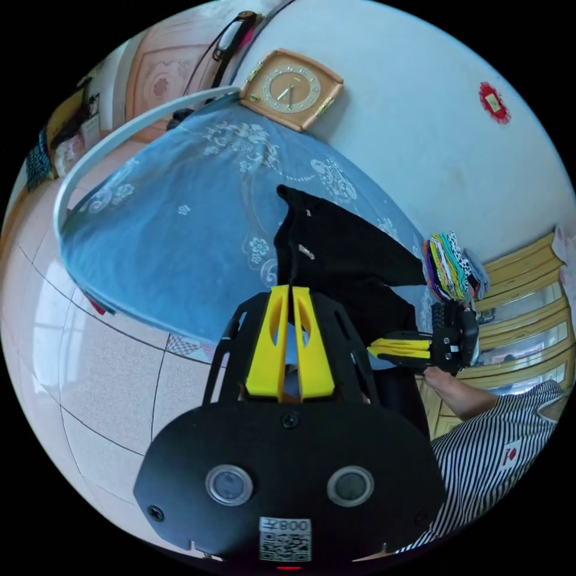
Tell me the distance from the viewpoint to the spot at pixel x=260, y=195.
445 millimetres
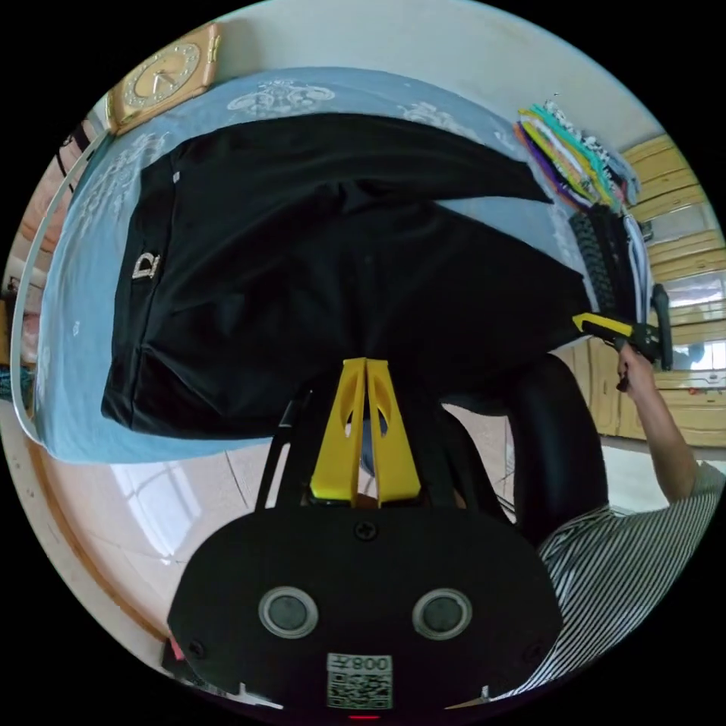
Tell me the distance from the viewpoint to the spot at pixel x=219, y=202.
206 millimetres
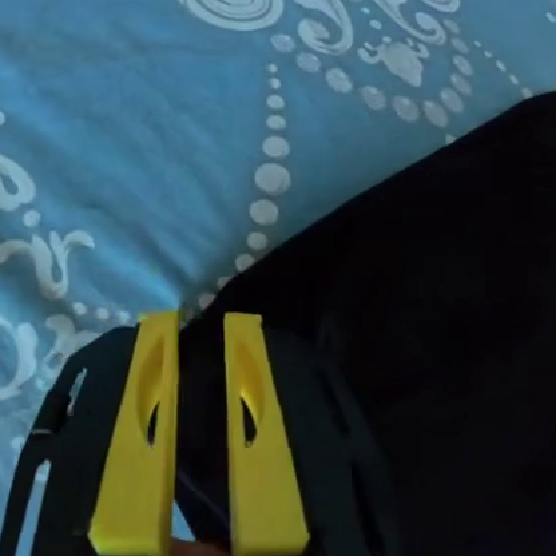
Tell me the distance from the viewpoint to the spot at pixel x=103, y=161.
229 millimetres
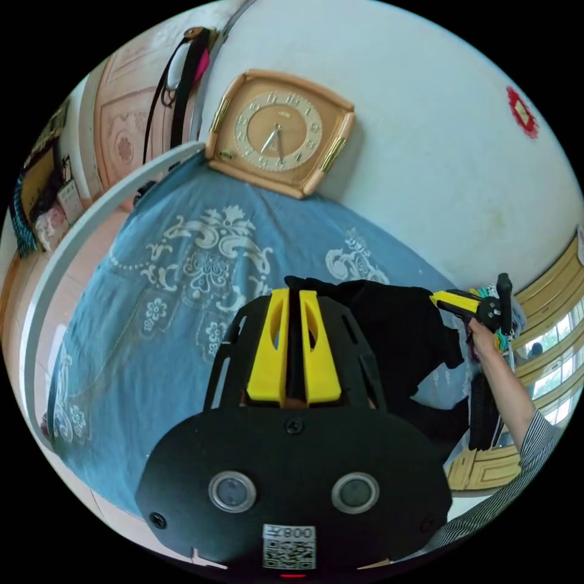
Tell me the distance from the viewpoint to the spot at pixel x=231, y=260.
379 millimetres
